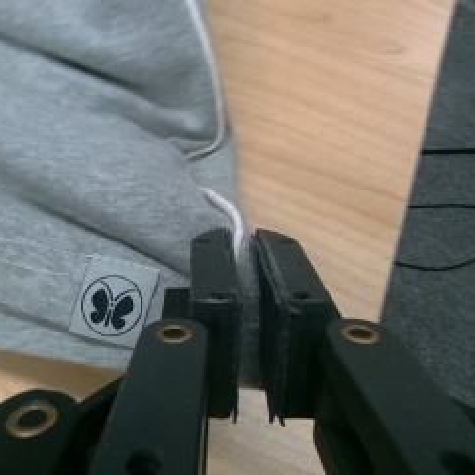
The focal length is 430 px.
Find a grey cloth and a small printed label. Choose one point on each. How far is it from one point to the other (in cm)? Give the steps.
Grey cloth: pixel (10, 141), depth ≈ 15.9 cm
Small printed label: pixel (121, 282), depth ≈ 13.4 cm
Difference in the image plane ≈ 6.8 cm
Depth difference = 15.9 - 13.4 = 2.5 cm
Total distance = sqrt(difference in the image plane^2 + depth difference^2) = sqrt(6.8^2 + 2.5^2) = 7.2 cm
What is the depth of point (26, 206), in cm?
15.3
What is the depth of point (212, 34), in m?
0.217
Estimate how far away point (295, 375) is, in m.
0.078
